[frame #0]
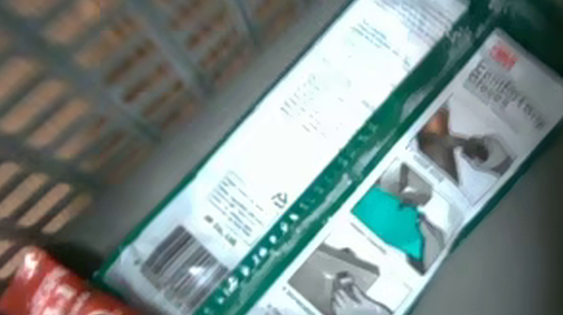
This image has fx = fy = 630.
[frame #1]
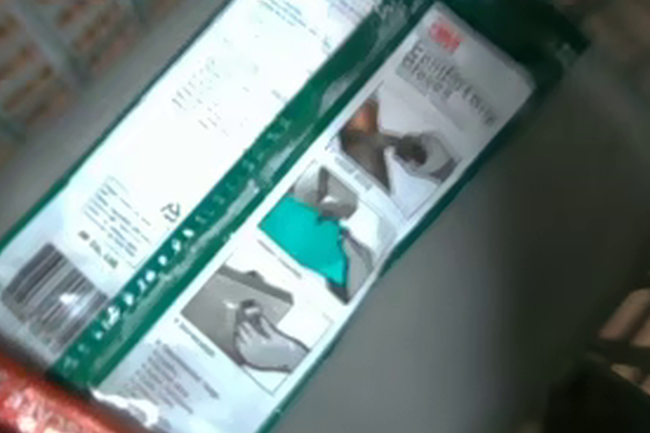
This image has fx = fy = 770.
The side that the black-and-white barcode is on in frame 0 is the left.
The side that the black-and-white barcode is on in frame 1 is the left.
